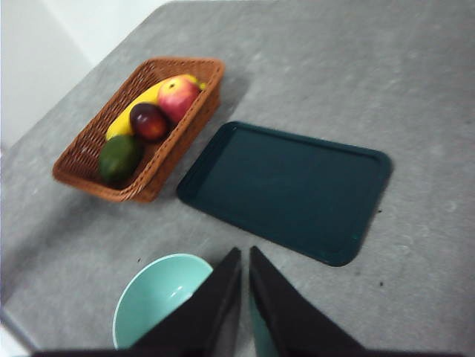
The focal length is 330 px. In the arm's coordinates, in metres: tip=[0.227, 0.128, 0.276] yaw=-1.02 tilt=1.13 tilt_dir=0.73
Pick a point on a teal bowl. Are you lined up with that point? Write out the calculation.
Teal bowl: pixel (153, 297)
Where the gripper would land if lowered vertically: below the picture
Error right in the picture ≈ -0.188 m
Error up in the picture ≈ 0.092 m
Picture right, in the arm's axes = (cos(yaw), sin(yaw)) = (cos(-1.02), sin(-1.02)) = (0.523, -0.852)
Picture up, in the arm's axes = (-sin(yaw), cos(yaw)) = (0.852, 0.523)
Move = error right * picture right + error up * picture up = -0.188 * (0.523, -0.852) + 0.092 * (0.852, 0.523) = (-0.020, 0.208) m
New position = tip + move = (0.227, 0.128) + (-0.020, 0.208) = (0.207, 0.336) m
Length of the move = sqrt((-0.020)^2 + 0.208^2) = 0.209 m
Lined up (within 0.02 m)? 0.209 >= 0.02, so no
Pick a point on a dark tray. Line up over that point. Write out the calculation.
Dark tray: pixel (289, 190)
Where the gripper would land if lowered vertically: below the picture
Error right in the picture ≈ -0.021 m
Error up in the picture ≈ 0.218 m
Picture right, in the arm's axes = (cos(yaw), sin(yaw)) = (cos(-1.02), sin(-1.02)) = (0.523, -0.852)
Picture up, in the arm's axes = (-sin(yaw), cos(yaw)) = (0.852, 0.523)
Move = error right * picture right + error up * picture up = -0.021 * (0.523, -0.852) + 0.218 * (0.852, 0.523) = (0.175, 0.132) m
New position = tip + move = (0.227, 0.128) + (0.175, 0.132) = (0.402, 0.260) m
Length of the move = sqrt(0.175^2 + 0.132^2) = 0.219 m
Lined up before the move (within 0.02 m)? 0.219 >= 0.02, so no
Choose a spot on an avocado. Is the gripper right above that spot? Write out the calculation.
Avocado: pixel (118, 158)
Where the gripper would land if lowered vertically: below the picture
Error right in the picture ≈ -0.263 m
Error up in the picture ≈ 0.295 m
Picture right, in the arm's axes = (cos(yaw), sin(yaw)) = (cos(-1.02), sin(-1.02)) = (0.523, -0.852)
Picture up, in the arm's axes = (-sin(yaw), cos(yaw)) = (0.852, 0.523)
Move = error right * picture right + error up * picture up = -0.263 * (0.523, -0.852) + 0.295 * (0.852, 0.523) = (0.114, 0.378) m
New position = tip + move = (0.227, 0.128) + (0.114, 0.378) = (0.341, 0.506) m
Length of the move = sqrt(0.114^2 + 0.378^2) = 0.395 m
Lined up (within 0.02 m)? 0.395 >= 0.02, so no
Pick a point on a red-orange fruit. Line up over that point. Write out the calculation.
Red-orange fruit: pixel (178, 96)
Where the gripper would land if lowered vertically: below the picture
Error right in the picture ≈ -0.165 m
Error up in the picture ≈ 0.383 m
Picture right, in the arm's axes = (cos(yaw), sin(yaw)) = (cos(-1.02), sin(-1.02)) = (0.523, -0.852)
Picture up, in the arm's axes = (-sin(yaw), cos(yaw)) = (0.852, 0.523)
Move = error right * picture right + error up * picture up = -0.165 * (0.523, -0.852) + 0.383 * (0.852, 0.523) = (0.240, 0.341) m
New position = tip + move = (0.227, 0.128) + (0.240, 0.341) = (0.467, 0.469) m
Length of the move = sqrt(0.240^2 + 0.341^2) = 0.417 m
Lined up before the move (within 0.02 m)? 0.417 >= 0.02, so no
